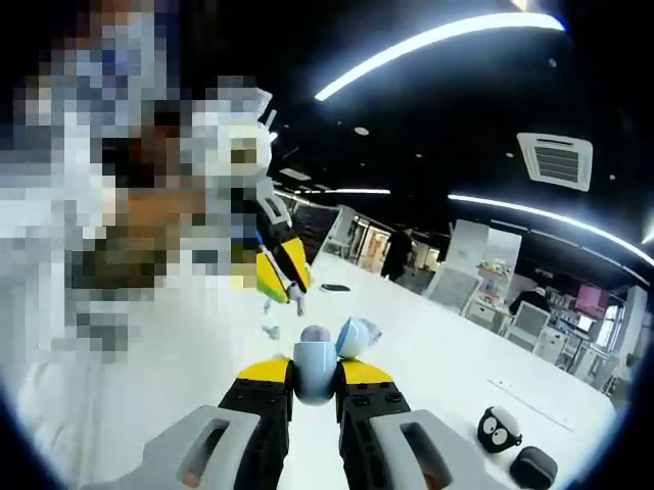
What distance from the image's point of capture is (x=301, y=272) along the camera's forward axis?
0.627 feet

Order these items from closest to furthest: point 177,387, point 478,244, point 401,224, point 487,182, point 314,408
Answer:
1. point 177,387
2. point 314,408
3. point 487,182
4. point 478,244
5. point 401,224

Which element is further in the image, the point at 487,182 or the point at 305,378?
the point at 487,182

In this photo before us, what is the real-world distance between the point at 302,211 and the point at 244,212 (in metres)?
0.78

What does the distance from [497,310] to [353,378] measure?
3.13 m

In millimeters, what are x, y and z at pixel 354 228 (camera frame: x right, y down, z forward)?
(893, -758, 5336)

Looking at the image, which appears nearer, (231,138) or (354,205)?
(231,138)

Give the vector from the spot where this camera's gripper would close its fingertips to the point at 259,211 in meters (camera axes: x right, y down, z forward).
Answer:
(-0.069, -0.101, 0.074)

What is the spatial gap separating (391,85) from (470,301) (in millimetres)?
2293

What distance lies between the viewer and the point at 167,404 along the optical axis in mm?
115

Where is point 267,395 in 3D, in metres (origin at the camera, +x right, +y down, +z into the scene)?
(-0.020, 0.053, 0.069)

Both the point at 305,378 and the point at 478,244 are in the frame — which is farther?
the point at 478,244

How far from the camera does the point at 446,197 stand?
391.9 centimetres

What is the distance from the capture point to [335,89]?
6.361ft

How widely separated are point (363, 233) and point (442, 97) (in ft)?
12.97

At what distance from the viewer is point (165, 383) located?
0.446 feet

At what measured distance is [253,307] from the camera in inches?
14.81

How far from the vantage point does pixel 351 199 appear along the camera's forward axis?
542.3cm

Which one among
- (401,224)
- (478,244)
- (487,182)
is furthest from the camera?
(401,224)

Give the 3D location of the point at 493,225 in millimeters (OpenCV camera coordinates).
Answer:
(4172, -798, 3876)

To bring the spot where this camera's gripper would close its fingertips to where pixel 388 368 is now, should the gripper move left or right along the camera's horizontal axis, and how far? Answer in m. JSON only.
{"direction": "right", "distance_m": 0.102}

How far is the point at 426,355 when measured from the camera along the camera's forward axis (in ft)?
1.23

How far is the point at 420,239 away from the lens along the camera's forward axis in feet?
17.40

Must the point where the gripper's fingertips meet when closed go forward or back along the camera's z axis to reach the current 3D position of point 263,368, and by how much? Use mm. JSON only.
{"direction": "back", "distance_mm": 36}

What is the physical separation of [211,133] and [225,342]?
9.33 inches

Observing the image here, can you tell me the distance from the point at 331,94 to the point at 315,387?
9.392ft

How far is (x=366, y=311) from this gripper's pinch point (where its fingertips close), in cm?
46.4
